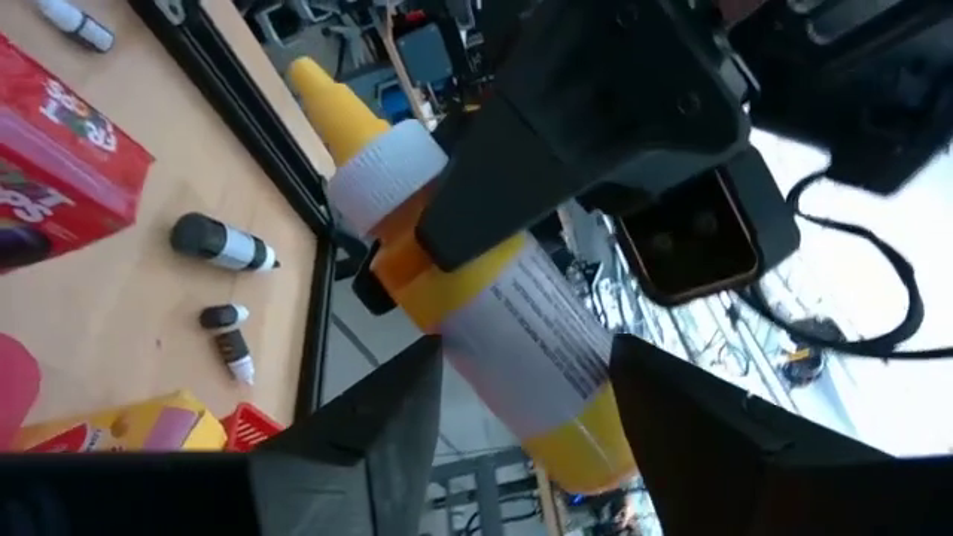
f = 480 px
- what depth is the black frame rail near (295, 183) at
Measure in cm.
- Somewhere near 57.6 centimetres.
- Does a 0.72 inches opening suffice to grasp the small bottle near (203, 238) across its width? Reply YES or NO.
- NO
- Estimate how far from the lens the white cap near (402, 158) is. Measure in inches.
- The white cap near (402, 158) sits about 4.4 inches away.
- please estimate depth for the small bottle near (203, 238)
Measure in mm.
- It's 373 millimetres away.
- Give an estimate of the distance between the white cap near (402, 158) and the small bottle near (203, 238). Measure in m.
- Estimated: 0.327 metres.
